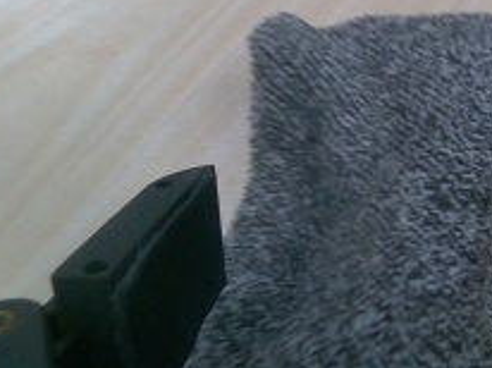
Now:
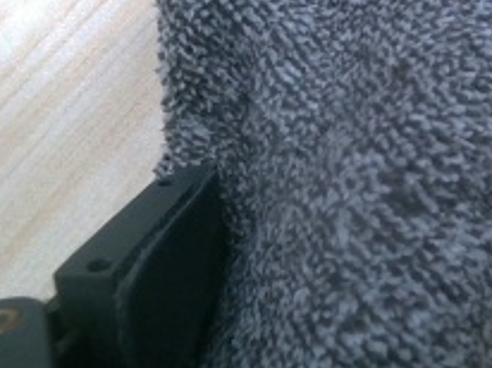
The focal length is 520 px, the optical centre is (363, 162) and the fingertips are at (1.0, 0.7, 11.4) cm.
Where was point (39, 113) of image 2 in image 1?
[145, 125]
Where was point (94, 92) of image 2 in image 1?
[184, 111]
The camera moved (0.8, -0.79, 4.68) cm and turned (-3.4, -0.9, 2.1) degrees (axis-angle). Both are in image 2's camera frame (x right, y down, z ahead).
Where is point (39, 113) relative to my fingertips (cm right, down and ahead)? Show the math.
Same point in image 1: (145, 125)
Lens distortion: small
Corrected for the turn = (145, 125) rotated by (3.4, 0.9, -2.1) degrees = (152, 102)
Disparity in x = 152 - 39 = 113 px
Pixels from centre = 152 - 363 = -211 px
Depth = (focal length · move right - pixels from centre · move ahead) / disparity = (520 · 0.8 - (-211) · 4.68) / 113 = (416 - (-987.48)) / 113 = 1403.48 / 113 = 12.4 cm
Right of the camera = (x - centre x) · depth / focal length = (39 - 363) · 12.4 / 520 = -7.7 cm
Down from the camera = (y - centre y) · depth / focal length = (113 - 162) · 12.4 / 520 = -1.2 cm
Offset = (right, down, depth) - fingertips = (-7.7, -1.2, 12.4) - (1.0, 0.7, 11.4) = (-8.7, -1.9, 1.0) cm
Between the fingers? no
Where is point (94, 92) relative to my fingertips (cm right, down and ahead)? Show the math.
Same point in image 1: (184, 111)
Lens distortion: small
Corrected for the turn = (184, 111) rotated by (3.4, 0.9, -2.1) degrees = (190, 86)
Disparity in x = 190 - 94 = 96 px
Pixels from centre = 190 - 363 = -173 px
Depth = (focal length · move right - pixels from centre · move ahead) / disparity = (520 · 0.8 - (-173) · 4.68) / 96 = (416 - (-809.64)) / 96 = 1225.64 / 96 = 12.8 cm
Right of the camera = (x - centre x) · depth / focal length = (94 - 363) · 12.8 / 520 = -6.6 cm
Down from the camera = (y - centre y) · depth / focal length = (92 - 162) · 12.8 / 520 = -1.7 cm
Offset = (right, down, depth) - fingertips = (-6.6, -1.7, 12.8) - (1.0, 0.7, 11.4) = (-7.6, -2.4, 1.4) cm
Between the fingers? no
